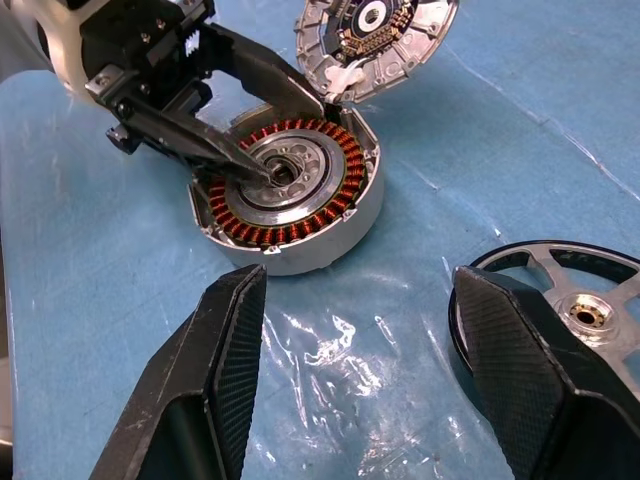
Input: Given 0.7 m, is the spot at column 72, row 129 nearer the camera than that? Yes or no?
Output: Yes.
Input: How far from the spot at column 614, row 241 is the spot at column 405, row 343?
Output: 103 mm.
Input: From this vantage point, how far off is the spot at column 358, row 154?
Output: 184 mm.
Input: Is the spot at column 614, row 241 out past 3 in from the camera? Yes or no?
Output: Yes.
